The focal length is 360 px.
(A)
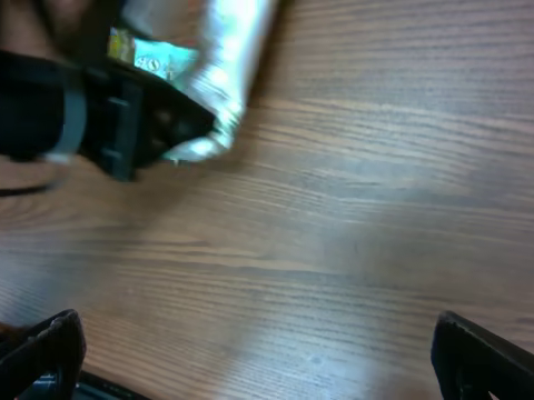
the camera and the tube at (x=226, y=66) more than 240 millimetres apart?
yep
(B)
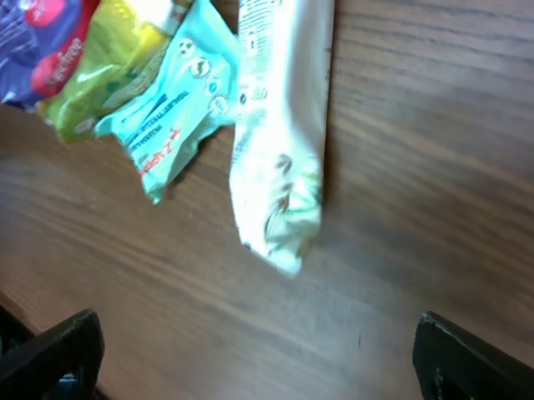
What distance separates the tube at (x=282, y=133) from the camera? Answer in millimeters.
191 millimetres
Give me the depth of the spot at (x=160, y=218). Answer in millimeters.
298 millimetres
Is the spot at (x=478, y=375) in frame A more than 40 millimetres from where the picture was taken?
yep
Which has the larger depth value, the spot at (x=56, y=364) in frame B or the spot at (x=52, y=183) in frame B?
the spot at (x=52, y=183) in frame B
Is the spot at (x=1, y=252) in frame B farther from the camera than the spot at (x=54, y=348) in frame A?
yep
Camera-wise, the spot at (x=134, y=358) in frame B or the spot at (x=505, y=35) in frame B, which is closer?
the spot at (x=505, y=35) in frame B
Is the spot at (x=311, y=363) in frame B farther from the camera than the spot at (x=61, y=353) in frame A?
yep
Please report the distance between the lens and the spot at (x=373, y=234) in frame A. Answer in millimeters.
346 millimetres
